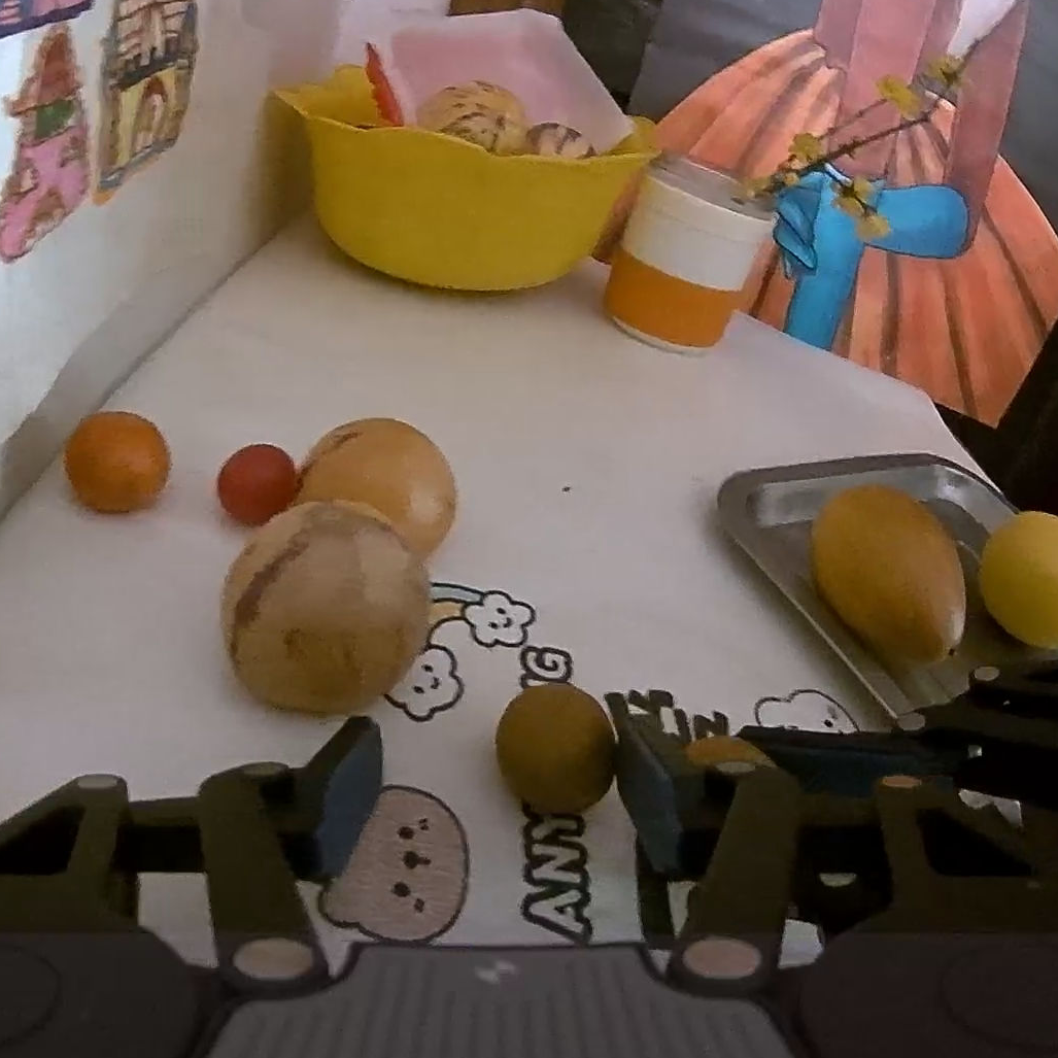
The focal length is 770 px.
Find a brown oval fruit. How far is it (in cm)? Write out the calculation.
Location: (328, 592)
Endpoints: (319, 712), (331, 503)
Size in pixels = √((331 − 319)² + (712 − 503)²) = 209 px
Actual size ≈ 4.7 cm
Distance = focal length × actual size ÷ size in pixels = 770 × 4.7 ÷ 209 = 17.3 cm
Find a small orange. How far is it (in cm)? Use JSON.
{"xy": [116, 457], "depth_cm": 19.8}
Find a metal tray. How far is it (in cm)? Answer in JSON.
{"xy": [769, 509], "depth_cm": 30.1}
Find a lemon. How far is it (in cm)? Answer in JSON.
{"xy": [1044, 583], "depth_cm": 25.2}
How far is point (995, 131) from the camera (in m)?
0.62
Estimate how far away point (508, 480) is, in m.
0.28
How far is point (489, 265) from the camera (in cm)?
38.2
